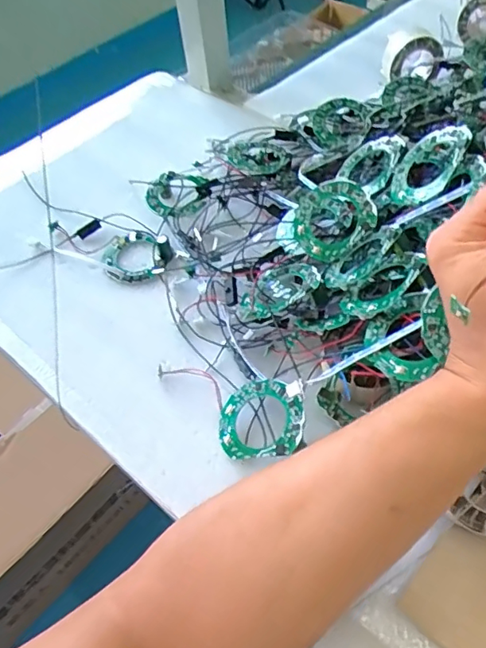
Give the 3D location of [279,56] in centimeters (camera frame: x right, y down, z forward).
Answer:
(7.2, -52.2, 105.5)

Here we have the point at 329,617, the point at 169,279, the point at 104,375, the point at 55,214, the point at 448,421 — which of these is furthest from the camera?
the point at 55,214

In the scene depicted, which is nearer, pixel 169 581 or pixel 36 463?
pixel 169 581

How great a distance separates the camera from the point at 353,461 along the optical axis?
0.257 meters

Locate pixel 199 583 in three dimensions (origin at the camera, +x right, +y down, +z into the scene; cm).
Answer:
(-2.3, 13.5, 27.0)

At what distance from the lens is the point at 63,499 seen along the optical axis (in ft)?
3.709

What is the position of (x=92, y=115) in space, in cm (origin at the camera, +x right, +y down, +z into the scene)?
(-17.7, -24.6, 64.7)

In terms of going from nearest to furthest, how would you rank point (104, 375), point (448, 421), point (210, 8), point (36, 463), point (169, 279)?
1. point (448, 421)
2. point (104, 375)
3. point (169, 279)
4. point (210, 8)
5. point (36, 463)

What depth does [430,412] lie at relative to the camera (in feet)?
0.786

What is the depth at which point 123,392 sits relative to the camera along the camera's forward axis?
16.50 inches

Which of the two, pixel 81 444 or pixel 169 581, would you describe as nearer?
pixel 169 581

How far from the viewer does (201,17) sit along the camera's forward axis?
61.4 centimetres

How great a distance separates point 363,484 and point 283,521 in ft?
0.150

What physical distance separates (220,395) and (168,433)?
1.94 inches

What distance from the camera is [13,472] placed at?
1026 millimetres

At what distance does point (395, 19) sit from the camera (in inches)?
30.41

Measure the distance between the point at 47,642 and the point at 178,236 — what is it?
0.351 metres

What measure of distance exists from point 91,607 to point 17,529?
932 mm

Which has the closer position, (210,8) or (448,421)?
(448,421)

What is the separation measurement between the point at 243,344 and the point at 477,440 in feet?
0.762

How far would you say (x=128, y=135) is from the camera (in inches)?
24.62

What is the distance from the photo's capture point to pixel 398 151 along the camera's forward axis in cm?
43.3

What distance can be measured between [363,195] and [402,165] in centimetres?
3.8
